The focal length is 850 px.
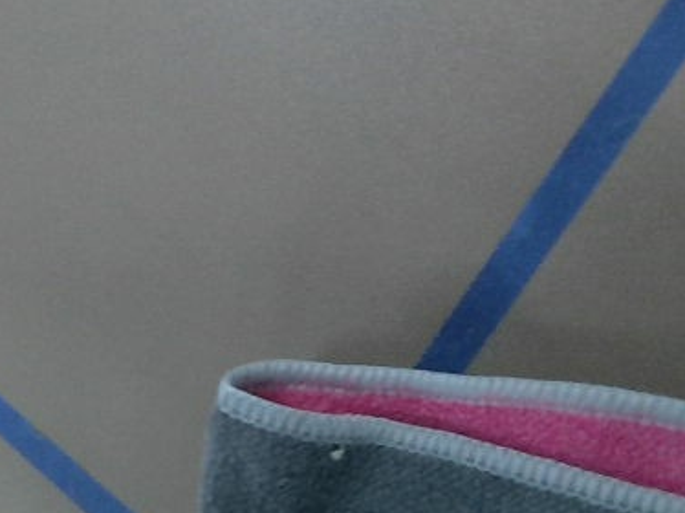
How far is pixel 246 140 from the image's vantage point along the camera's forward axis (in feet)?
0.72

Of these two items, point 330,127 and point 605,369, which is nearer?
point 605,369

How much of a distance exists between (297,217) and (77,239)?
6.7 centimetres

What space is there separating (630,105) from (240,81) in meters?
0.09

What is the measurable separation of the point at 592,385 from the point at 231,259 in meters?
0.09

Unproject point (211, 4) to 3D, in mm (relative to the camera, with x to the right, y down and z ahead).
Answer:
(-34, -66, 223)

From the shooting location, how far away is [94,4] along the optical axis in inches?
9.26

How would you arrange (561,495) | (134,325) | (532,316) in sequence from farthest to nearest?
(134,325) → (532,316) → (561,495)

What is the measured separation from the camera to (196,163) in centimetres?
22.3

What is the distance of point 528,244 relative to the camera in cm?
19.5

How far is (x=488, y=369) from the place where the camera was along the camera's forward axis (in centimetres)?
19.6

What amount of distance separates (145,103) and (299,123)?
0.05 metres

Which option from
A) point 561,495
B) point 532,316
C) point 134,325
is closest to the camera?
point 561,495

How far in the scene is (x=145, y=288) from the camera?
226 mm

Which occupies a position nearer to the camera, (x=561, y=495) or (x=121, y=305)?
(x=561, y=495)

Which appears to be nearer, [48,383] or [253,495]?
[253,495]

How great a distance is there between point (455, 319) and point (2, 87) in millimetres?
149

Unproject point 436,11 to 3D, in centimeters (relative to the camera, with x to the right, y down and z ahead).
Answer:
(2.1, -5.6, 20.4)

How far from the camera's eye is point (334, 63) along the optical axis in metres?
0.21

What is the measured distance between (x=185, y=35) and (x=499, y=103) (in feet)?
0.28

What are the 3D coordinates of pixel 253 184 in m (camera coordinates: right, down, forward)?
(-0.023, -0.019, 0.217)

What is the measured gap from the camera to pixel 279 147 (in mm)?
215

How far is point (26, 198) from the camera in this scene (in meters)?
0.24
